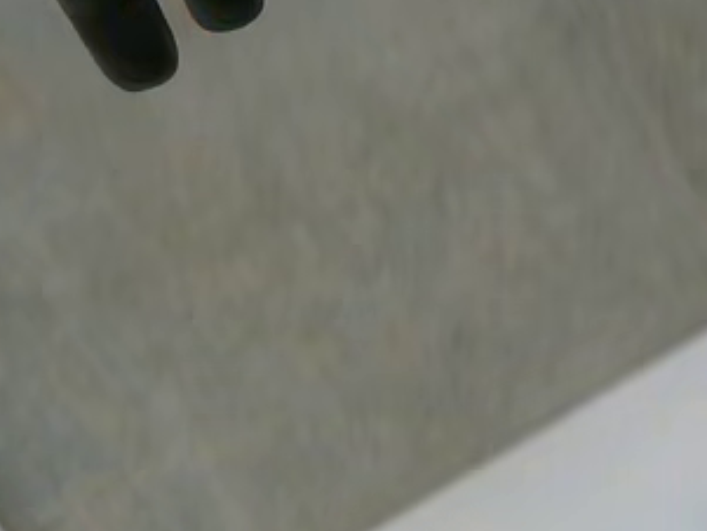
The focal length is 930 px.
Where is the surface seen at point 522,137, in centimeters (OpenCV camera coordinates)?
(12.6, -9.5, 67.7)

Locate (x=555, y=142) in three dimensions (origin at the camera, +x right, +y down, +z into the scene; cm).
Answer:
(15.2, -9.2, 67.9)

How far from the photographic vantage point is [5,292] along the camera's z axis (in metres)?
0.689

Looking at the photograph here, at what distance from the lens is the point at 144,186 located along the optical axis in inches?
26.70

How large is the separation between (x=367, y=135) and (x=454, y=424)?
233mm

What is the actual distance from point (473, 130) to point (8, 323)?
14.12 inches

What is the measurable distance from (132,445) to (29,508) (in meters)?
0.089

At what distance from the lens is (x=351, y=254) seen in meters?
0.692

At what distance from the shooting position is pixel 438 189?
683 millimetres

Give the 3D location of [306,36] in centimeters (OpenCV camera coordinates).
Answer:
(-3.0, -16.0, 66.1)

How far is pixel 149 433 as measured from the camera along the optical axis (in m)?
0.714

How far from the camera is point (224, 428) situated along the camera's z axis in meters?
0.715

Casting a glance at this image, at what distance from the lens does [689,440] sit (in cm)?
58.8

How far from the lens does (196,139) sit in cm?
67.3

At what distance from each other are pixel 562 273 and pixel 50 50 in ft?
1.291

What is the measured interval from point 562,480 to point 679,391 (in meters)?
0.110

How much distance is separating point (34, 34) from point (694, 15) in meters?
0.464

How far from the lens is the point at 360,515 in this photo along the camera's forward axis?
73.1cm
